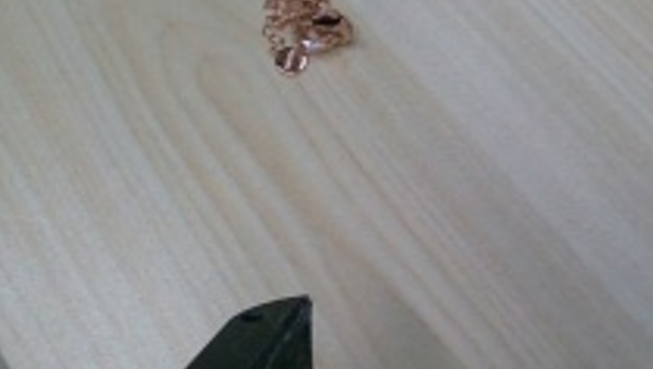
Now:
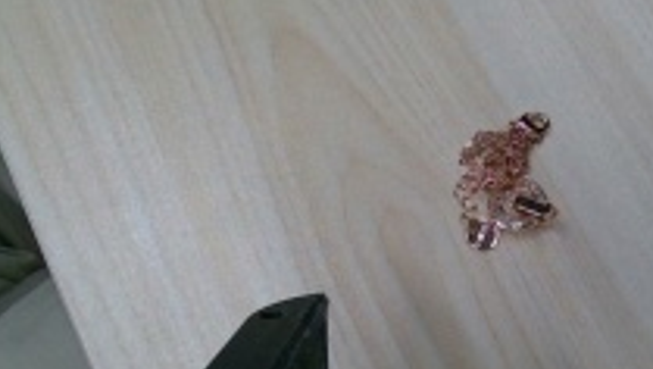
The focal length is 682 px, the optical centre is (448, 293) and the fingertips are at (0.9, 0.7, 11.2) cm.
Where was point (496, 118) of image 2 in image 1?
out of view
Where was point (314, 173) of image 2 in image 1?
[133, 39]
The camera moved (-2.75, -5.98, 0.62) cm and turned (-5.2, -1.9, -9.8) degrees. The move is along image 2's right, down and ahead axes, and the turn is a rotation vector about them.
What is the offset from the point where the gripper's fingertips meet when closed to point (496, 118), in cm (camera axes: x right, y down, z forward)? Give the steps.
Match in image 1: out of view, so can't triangulate
Depth: about 15.0 cm
Right of the camera = (x - centre x) * depth / focal length = (496 - 448) * 15.0 / 682 = 1.1 cm
Down from the camera = (y - centre y) * depth / focal length = (118 - 293) * 15.0 / 682 = -3.8 cm
From the fingertips = (right, down, depth) - fingertips = (1.1, -3.8, 15.0) - (0.9, 0.7, 11.2) = (0.2, -4.5, 3.8) cm
Would closing now pinch that exact spot? no
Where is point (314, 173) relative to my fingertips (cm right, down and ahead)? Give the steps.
Match in image 1: (133, 39)
Lens distortion: small
Without the rotation = (133, 39) rotated by (5.2, 1.9, 9.8) degrees = (201, -80)
Shift in y = -80 - 173 = -253 px
Pixels from centre = -80 - 293 = -373 px
Depth = (focal length * move down - pixels from centre * move ahead) / shift = (682 * (-5.98) - (-373) * 0.62) / (-253) = (-4078.36 - (-231.26)) / (-253) = -3847.1 / (-253) = 15.2 cm
Right of the camera = (x - centre x) * depth / focal length = (314 - 448) * 15.2 / 682 = -3.0 cm
Down from the camera = (y - centre y) * depth / focal length = (173 - 293) * 15.2 / 682 = -2.7 cm
From the fingertips = (right, down, depth) - fingertips = (-3.0, -2.7, 15.2) - (0.9, 0.7, 11.2) = (-3.9, -3.4, 4.0) cm
Would closing now pinch that exact spot? no
